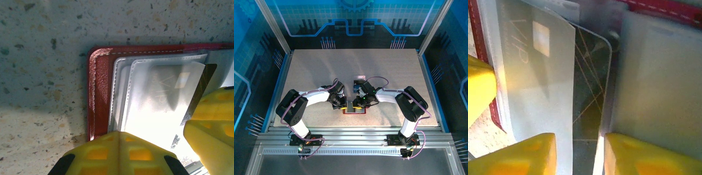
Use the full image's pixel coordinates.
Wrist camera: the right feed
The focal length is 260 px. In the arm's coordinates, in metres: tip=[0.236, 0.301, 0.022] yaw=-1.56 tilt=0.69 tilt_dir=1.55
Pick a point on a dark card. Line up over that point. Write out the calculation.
Dark card: at (591, 80)
Where the gripper would land: (588, 137)
Offset right in the image ≈ 0.001 m
Offset up in the image ≈ 0.026 m
Image right, in the arm's axes = (cos(yaw), sin(yaw)) = (cos(-1.56), sin(-1.56)) = (0.011, -1.000)
Image up, in the arm's axes = (-sin(yaw), cos(yaw)) = (1.000, 0.011)
Move = offset right · image right + offset up · image up = 0.001 · (0.011, -1.000) + 0.026 · (1.000, 0.011) = (0.026, -0.001) m
Target = tip + move = (0.236, 0.301) + (0.026, -0.001) = (0.262, 0.300) m
Length of the move = √(0.026² + (-0.001)²) = 0.026 m
Lined up before moving (within 0.02 m)? 0.026 ≥ 0.02, so no
